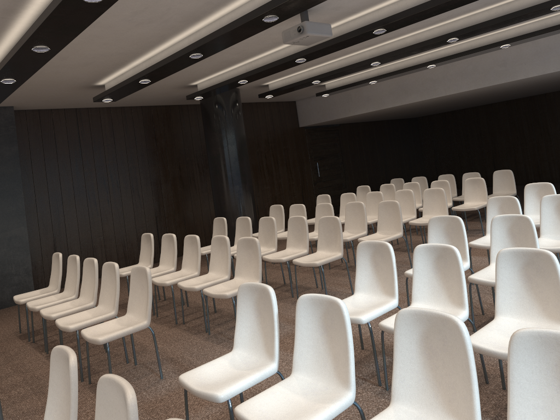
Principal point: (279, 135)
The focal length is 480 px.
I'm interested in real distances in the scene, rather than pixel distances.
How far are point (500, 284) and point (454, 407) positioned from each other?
1262mm

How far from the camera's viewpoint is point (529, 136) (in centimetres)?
1343

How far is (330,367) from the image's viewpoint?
2497mm

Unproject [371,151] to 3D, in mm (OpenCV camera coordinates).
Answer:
(2738, 455, 14328)

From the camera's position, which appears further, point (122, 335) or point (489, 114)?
point (489, 114)

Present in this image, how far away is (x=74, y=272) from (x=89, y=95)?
3248 mm

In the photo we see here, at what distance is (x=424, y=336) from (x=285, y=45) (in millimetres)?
4755

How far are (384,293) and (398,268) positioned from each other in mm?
2844

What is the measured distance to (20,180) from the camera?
7.77 meters

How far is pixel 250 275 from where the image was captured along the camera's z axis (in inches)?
196

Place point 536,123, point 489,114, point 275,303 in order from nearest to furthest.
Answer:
1. point 275,303
2. point 536,123
3. point 489,114

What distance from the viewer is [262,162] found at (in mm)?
11577

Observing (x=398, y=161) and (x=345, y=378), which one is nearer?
(x=345, y=378)

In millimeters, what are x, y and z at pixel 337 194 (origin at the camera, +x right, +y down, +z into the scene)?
(1567, 1602, 13138)

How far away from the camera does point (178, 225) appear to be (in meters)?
9.91

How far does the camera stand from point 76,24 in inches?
147

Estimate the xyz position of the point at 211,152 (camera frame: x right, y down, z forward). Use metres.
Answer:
(-1.29, 0.32, 9.01)

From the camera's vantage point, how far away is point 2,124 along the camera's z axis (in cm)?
771

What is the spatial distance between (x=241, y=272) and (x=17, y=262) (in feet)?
14.9

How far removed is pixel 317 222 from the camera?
758 centimetres

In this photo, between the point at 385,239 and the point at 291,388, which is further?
the point at 385,239

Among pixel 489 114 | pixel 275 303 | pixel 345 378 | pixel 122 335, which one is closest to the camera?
pixel 345 378

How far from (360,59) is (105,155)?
510 centimetres
